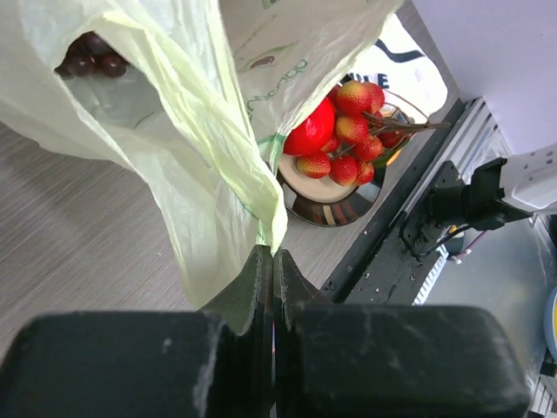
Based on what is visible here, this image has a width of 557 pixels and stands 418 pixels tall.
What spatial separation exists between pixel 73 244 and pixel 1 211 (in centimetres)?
5.9

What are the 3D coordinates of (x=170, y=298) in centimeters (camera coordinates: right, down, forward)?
(-11.0, 8.8, 34.2)

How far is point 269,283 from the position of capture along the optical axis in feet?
0.33

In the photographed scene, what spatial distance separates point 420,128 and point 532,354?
61.7cm

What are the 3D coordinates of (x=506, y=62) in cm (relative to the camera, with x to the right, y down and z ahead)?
(43.3, -28.3, 64.3)

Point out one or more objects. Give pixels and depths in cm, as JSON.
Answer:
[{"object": "grapes", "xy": [91, 57], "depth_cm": 29.5}]

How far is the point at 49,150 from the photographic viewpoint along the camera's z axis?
0.29 metres

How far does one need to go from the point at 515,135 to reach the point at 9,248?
0.88 metres

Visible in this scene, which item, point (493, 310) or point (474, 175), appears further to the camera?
point (493, 310)

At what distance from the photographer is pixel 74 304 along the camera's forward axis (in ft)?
0.98

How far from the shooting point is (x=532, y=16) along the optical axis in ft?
1.89

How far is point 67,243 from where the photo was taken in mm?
300

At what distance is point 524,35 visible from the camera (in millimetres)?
599

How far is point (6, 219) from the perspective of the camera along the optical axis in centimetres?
27.9

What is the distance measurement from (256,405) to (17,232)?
0.30 metres

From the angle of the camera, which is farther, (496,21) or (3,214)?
(496,21)

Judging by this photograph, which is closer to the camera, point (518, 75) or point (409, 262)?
point (409, 262)

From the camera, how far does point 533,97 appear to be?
0.66 metres
